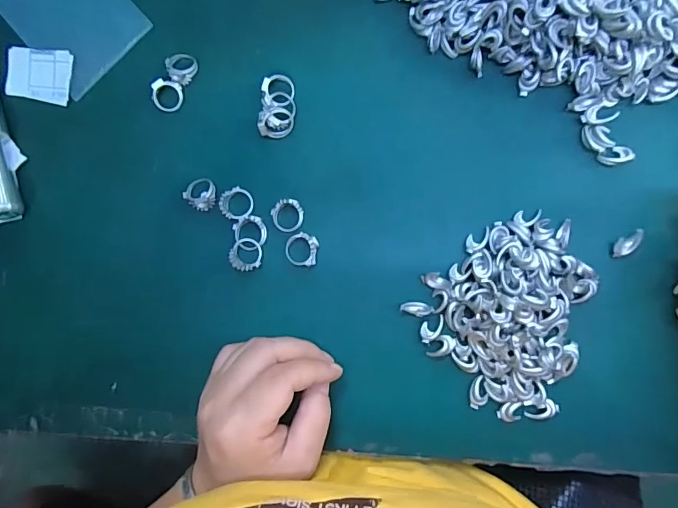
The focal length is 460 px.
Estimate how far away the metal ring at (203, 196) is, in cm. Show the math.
Opposite edges: (182, 194), (216, 194)
Real span ≈ 2.3 cm
Apparent span = 216 − 182 = 34 px
Distance = focal length × real span / apparent span = 460 × 2.3 / 34 = 31.1 cm
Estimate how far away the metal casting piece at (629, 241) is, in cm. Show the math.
Opposite edges: (611, 252), (643, 237)
Real span ≈ 2.2 cm
Apparent span = √((643 − 611)² + (252 − 237)²) = 35 px
Distance = focal length × real span / apparent span = 460 × 2.2 / 35 = 28.9 cm
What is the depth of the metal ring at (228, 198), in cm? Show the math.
Opposite edges: (218, 203), (253, 203)
Real span ≈ 2.4 cm
Apparent span = 253 − 218 = 35 px
Distance = focal length × real span / apparent span = 460 × 2.4 / 35 = 31.5 cm
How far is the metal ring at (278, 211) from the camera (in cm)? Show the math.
Opposite edges: (287, 198), (287, 233)
Real span ≈ 2.3 cm
Apparent span = 233 − 198 = 35 px
Distance = focal length × real span / apparent span = 460 × 2.3 / 35 = 30.2 cm
